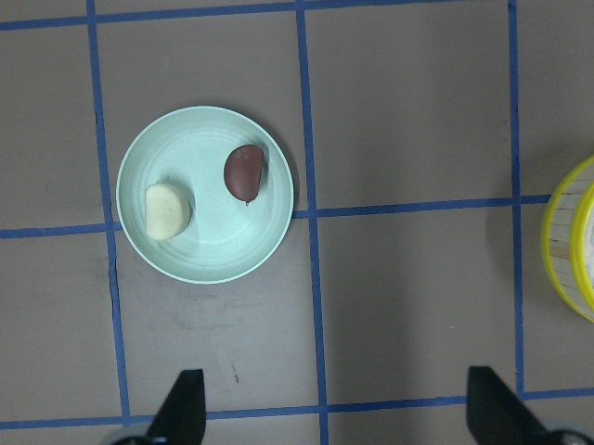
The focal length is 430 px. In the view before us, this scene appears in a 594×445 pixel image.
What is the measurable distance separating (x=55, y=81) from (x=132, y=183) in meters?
0.153

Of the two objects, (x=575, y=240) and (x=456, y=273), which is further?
(x=456, y=273)

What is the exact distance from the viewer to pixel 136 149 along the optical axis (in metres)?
0.487

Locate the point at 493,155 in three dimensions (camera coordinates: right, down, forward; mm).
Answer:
(227, -79, 508)

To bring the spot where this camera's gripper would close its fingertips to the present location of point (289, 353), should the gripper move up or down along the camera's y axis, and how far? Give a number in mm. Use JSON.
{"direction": "down", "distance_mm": 103}

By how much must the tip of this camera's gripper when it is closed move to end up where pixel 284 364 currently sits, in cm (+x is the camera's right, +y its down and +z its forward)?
(-3.2, 11.6, 36.4)

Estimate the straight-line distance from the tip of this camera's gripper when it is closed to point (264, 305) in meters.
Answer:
0.366

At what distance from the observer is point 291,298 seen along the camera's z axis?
1.703 feet

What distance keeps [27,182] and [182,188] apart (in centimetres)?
18.6

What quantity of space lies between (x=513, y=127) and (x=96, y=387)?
594 mm

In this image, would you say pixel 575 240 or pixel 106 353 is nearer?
pixel 575 240

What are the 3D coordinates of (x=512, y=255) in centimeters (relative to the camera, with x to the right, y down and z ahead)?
(25.4, 4.0, 51.4)

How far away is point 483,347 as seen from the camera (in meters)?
0.522

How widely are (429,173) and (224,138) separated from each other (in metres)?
0.246

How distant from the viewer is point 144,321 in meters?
0.521

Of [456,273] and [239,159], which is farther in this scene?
[456,273]

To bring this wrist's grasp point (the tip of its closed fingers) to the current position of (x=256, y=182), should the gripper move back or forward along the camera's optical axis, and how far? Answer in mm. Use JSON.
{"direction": "forward", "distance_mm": 313}

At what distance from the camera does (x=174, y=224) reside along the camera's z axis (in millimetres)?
475

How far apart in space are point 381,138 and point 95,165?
1.120 feet

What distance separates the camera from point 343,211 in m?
0.512

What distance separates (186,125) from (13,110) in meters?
0.209

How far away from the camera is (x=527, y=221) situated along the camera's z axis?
512 mm

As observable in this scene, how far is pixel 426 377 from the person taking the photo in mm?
525

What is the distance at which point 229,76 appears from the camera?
503mm

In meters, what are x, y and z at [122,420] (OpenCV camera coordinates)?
(-0.220, 0.246, 0.528)
